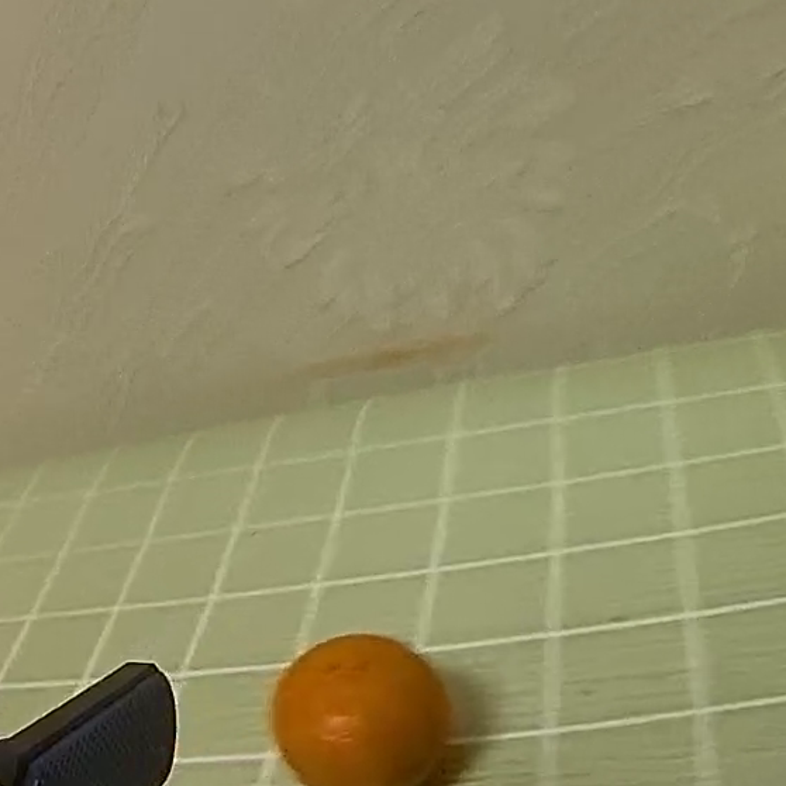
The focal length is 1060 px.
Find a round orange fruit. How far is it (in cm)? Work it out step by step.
Position in the image: (358, 716)
Opposite edges: (298, 656), (425, 782)
Size in pixels = √((425 - 298)² + (782 - 656)²) = 179 px
True size ≈ 4.2 cm
Distance from the camera = focal length · true size / size in pixels = 1060 · 4.2 / 179 = 24.9 cm
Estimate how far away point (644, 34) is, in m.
0.357
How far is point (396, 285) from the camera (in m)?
0.414
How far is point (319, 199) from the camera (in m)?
0.396
